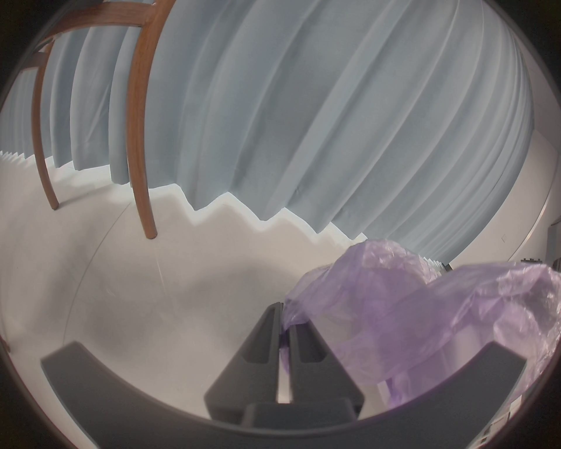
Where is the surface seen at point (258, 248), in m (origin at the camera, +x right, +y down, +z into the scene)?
(-0.059, 0.063, 0.407)

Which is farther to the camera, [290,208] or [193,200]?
[290,208]

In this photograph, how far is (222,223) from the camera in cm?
40.9

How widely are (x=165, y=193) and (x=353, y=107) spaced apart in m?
0.576

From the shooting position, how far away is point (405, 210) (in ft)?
1.769

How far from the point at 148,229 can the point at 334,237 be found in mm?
641

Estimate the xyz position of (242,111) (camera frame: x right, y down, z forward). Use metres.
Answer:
(-0.082, -0.243, 0.273)

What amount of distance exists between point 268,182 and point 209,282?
0.913ft

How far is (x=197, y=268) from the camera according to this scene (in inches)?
11.37

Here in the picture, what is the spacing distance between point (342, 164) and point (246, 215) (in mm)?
325

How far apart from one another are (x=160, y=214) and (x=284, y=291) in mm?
369

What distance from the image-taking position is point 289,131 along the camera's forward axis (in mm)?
309

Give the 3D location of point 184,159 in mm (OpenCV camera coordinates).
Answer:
(-252, -171, 337)

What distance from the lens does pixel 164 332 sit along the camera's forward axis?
0.176 meters

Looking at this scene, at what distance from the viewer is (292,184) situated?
43.9 centimetres

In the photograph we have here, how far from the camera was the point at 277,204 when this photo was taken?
0.455 meters

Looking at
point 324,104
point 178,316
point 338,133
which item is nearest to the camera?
point 178,316

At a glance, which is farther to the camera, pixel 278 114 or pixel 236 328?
pixel 278 114

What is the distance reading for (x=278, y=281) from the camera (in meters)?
0.360

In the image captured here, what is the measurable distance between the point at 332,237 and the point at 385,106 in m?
0.508

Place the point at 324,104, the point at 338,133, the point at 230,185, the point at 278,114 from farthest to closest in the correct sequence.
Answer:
1. the point at 230,185
2. the point at 338,133
3. the point at 278,114
4. the point at 324,104

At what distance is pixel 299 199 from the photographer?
1.665ft

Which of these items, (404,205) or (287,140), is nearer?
(287,140)
